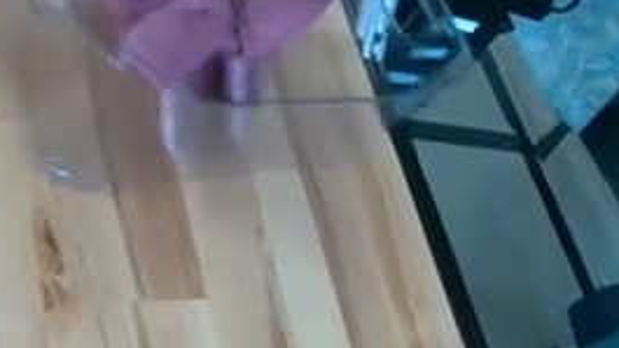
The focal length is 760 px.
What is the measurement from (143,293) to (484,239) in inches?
72.47

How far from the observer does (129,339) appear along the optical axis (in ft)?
1.224

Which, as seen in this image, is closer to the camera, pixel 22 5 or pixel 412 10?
pixel 22 5

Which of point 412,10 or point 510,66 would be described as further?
point 510,66

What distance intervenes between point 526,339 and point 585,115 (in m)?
0.902

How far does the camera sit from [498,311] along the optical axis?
6.529 feet

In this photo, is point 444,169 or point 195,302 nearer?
point 195,302

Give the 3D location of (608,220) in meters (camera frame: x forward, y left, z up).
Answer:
(2.463, -0.977, -0.155)

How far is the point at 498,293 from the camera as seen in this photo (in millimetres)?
2035

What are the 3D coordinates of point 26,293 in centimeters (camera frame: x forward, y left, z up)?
(35.7, 13.5, -5.7)

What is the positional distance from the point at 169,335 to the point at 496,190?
2021mm

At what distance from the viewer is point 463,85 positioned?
254.2cm

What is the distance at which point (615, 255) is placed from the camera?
2425mm

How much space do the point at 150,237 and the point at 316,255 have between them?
0.110m

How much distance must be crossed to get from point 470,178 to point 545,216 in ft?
1.040

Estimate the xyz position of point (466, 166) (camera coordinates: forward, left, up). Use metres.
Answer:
(2.276, -0.467, 0.016)

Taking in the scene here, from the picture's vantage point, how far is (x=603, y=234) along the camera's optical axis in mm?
2454

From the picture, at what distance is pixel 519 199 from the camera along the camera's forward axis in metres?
2.345

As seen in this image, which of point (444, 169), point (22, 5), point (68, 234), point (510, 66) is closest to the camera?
point (68, 234)

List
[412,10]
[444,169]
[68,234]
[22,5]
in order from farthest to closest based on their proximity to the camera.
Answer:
[444,169] > [412,10] > [22,5] > [68,234]

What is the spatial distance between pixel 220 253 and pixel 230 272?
12 mm

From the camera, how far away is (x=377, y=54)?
62.5 centimetres

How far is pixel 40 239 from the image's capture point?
378 millimetres
